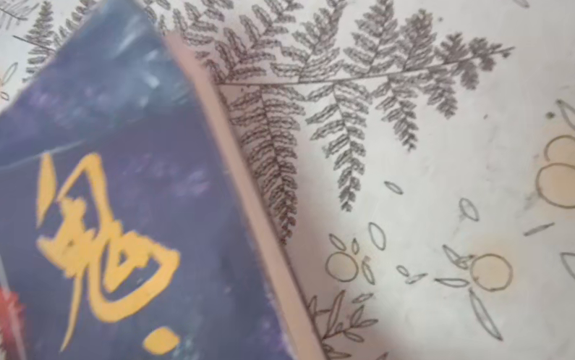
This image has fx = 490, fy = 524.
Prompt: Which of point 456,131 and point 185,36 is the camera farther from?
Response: It would be point 185,36.

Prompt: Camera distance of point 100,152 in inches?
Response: 4.8 inches or so.

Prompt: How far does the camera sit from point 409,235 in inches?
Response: About 4.5 inches.

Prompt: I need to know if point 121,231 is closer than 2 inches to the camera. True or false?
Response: false

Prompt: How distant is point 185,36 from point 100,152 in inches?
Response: The distance is about 2.1 inches.

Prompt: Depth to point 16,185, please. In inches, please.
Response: It's 5.2 inches away.

